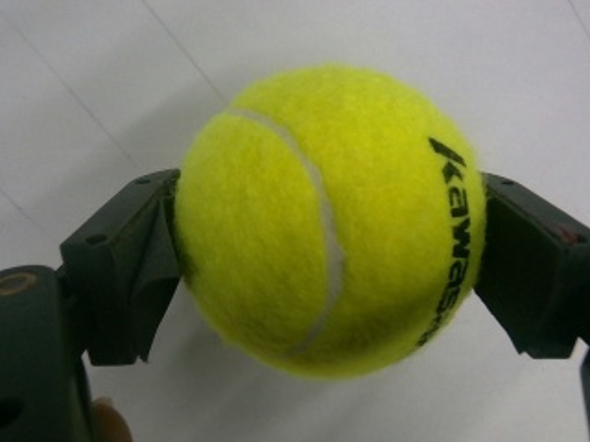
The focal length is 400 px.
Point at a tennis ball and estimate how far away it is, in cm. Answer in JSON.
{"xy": [330, 196], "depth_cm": 5.8}
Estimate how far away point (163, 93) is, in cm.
11.3
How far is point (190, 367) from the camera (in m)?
0.12
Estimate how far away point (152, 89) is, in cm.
11.2
